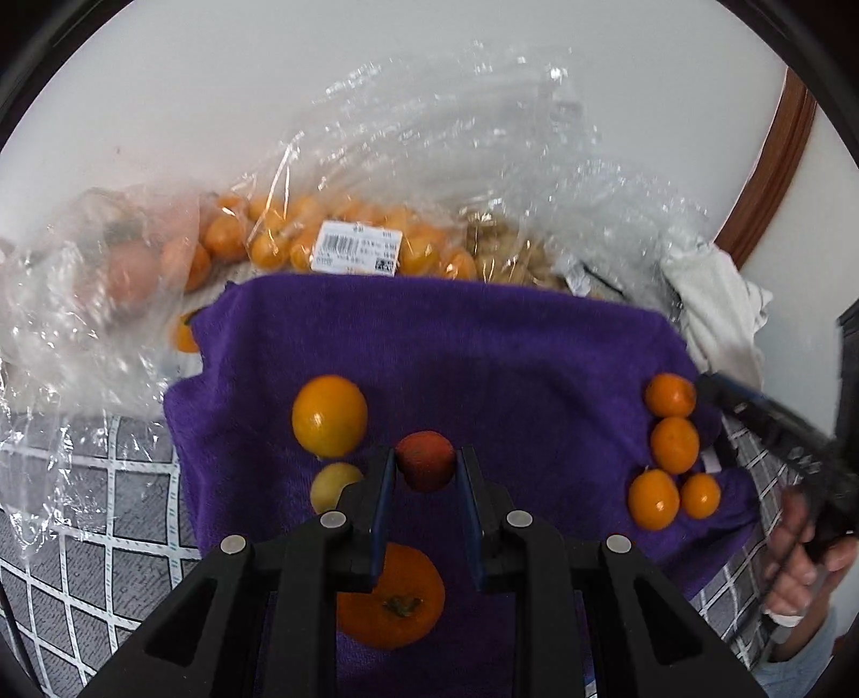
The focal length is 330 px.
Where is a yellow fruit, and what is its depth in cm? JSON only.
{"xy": [326, 488], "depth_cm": 11.5}
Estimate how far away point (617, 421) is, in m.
0.191
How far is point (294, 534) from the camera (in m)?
0.070
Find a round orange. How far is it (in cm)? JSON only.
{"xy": [669, 396], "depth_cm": 18.4}
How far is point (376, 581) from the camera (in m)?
0.066
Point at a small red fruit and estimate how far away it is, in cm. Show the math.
Pixel: (424, 454)
Edge pixels: (419, 431), (433, 491)
Span in the image = √((433 - 419)² + (491 - 431)²) = 62 px
True span ≈ 2.2 cm
Depth = focal length × true span / span in the image = 330 × 2.2 / 62 = 11.7 cm
